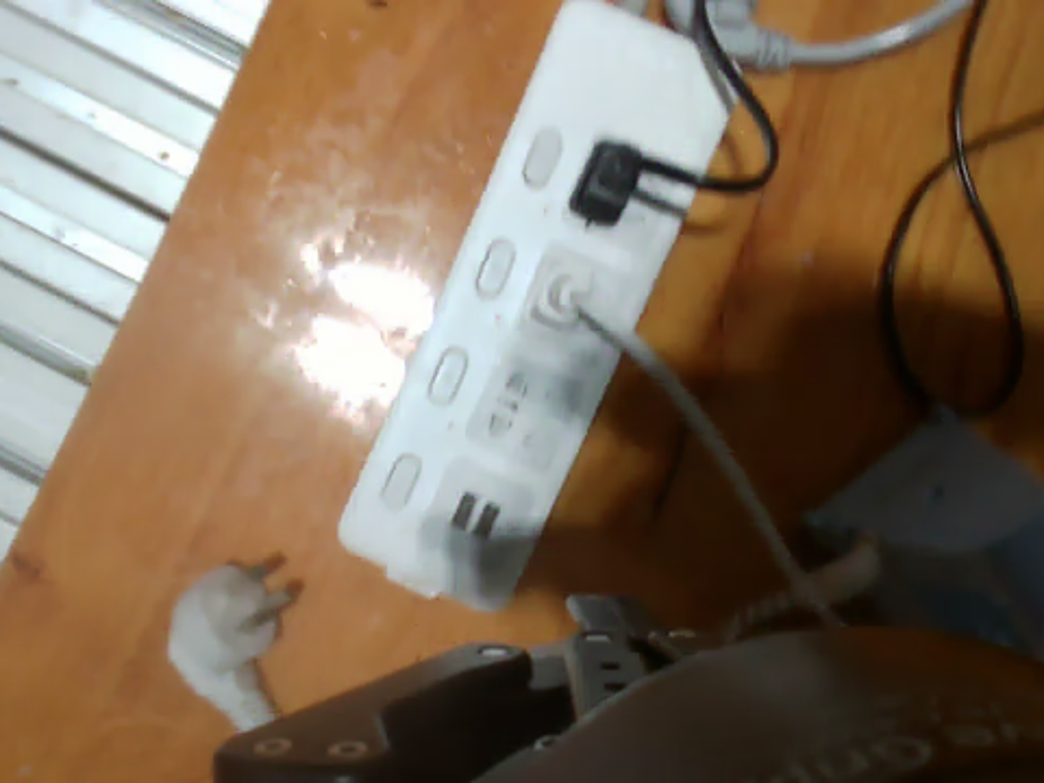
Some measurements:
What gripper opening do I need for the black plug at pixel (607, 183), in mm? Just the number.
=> 19
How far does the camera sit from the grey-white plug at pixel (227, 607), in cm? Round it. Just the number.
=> 37
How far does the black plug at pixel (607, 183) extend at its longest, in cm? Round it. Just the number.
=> 3
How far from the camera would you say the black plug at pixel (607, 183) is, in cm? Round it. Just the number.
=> 33
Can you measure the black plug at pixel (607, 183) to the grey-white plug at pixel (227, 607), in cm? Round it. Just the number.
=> 21
